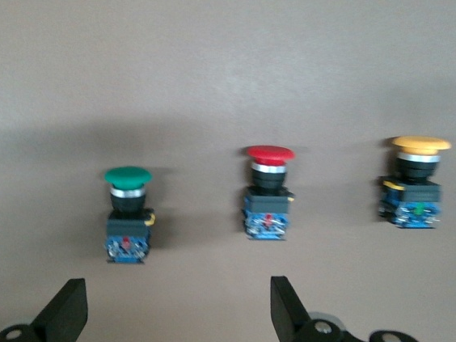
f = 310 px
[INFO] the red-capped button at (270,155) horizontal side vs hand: Right.
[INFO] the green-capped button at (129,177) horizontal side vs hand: Left.
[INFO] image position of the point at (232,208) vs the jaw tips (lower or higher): Higher.
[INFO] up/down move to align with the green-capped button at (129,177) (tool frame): 43 millimetres up.
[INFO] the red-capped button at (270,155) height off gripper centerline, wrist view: 60 millimetres up.
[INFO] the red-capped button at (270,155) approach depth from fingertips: 89 millimetres.
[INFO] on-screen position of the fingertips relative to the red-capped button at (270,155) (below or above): Below.
